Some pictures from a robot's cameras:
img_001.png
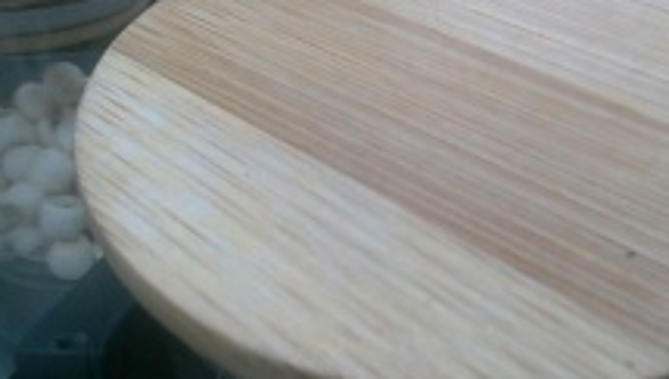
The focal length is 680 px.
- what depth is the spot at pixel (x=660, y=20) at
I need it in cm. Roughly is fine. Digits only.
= 9
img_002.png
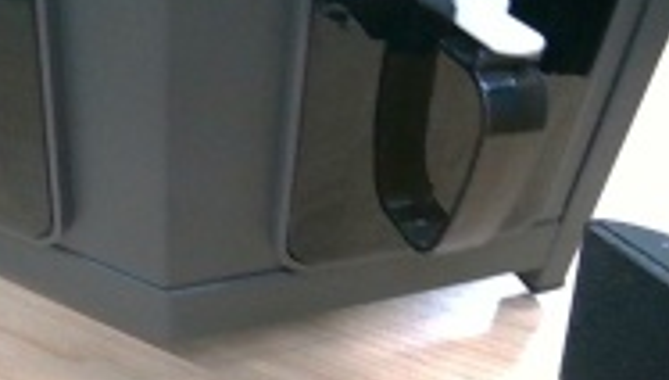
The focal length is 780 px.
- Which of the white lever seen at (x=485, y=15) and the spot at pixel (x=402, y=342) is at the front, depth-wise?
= white lever seen at (x=485, y=15)
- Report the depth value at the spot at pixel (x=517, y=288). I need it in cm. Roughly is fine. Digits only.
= 26
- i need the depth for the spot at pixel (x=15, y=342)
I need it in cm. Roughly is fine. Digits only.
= 22
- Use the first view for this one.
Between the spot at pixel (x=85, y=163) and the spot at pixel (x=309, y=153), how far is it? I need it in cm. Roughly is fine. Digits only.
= 2
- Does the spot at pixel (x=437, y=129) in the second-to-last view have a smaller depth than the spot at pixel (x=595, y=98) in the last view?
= yes
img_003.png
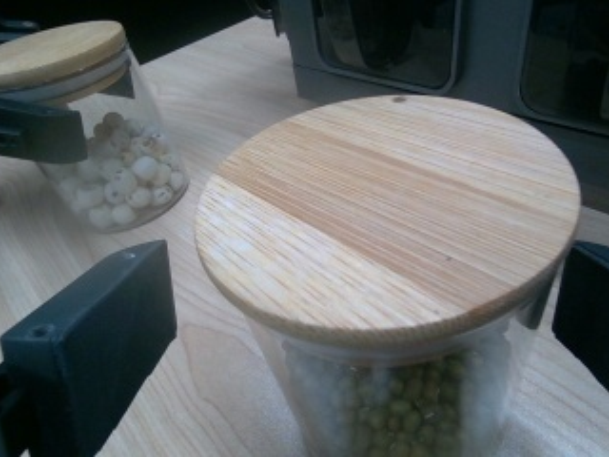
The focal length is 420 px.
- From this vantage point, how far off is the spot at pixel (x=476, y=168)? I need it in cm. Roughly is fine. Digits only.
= 11
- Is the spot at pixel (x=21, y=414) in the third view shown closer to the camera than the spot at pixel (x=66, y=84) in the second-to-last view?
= yes
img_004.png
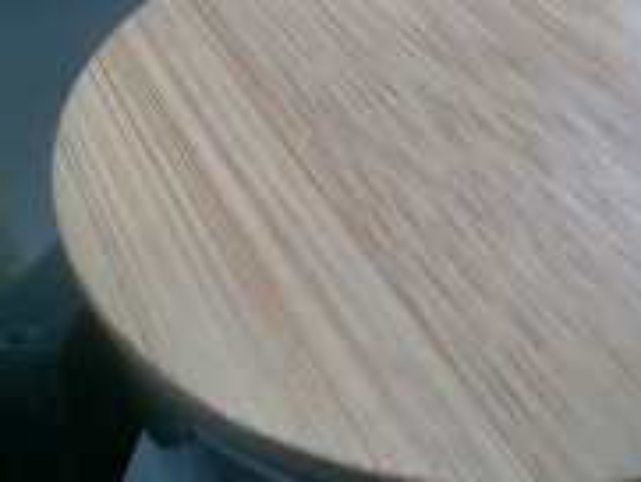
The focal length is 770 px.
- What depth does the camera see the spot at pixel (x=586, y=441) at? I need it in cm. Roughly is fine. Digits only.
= 4
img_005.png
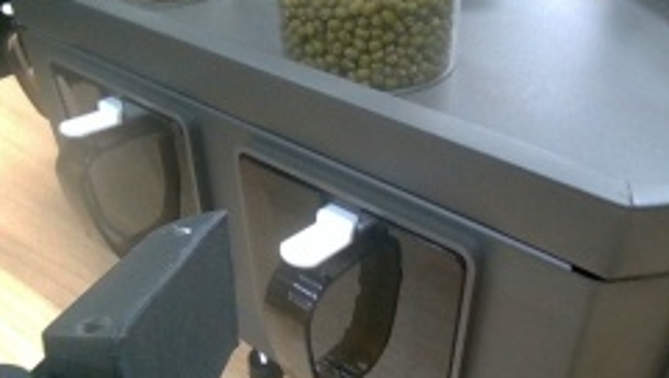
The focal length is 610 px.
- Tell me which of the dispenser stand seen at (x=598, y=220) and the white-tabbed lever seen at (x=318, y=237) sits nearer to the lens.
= dispenser stand
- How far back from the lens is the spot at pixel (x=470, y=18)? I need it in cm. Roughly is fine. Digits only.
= 26
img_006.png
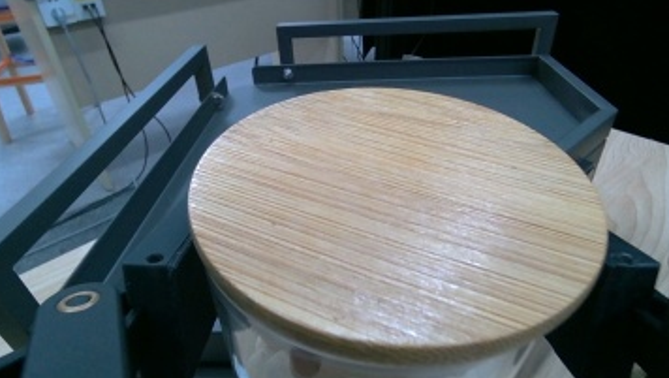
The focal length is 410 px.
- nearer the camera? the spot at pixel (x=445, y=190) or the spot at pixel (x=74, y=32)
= spot at pixel (x=445, y=190)
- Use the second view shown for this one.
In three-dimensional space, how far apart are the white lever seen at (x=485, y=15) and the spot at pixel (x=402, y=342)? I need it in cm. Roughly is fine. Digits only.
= 11
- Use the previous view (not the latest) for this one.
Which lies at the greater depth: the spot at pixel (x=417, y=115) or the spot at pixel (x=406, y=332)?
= spot at pixel (x=406, y=332)
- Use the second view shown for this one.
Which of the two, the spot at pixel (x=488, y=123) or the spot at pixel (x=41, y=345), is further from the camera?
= spot at pixel (x=41, y=345)
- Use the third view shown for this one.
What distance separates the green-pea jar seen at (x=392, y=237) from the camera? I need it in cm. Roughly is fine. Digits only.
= 10
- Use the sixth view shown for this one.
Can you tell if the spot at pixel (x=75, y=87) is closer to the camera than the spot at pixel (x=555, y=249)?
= no
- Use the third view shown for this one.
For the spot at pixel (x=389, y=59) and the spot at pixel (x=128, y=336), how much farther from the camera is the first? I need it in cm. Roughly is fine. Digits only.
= 20
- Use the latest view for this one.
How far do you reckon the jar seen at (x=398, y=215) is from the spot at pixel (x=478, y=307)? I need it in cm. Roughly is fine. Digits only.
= 2
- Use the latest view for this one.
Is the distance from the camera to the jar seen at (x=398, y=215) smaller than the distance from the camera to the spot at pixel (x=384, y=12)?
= yes
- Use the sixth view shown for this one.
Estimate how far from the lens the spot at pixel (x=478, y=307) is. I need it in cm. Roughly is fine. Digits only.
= 5
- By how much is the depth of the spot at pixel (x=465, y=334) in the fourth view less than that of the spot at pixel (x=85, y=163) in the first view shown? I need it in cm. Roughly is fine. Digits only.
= 3
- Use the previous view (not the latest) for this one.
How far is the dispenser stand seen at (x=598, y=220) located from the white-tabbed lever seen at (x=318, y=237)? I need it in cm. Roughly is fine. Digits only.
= 7
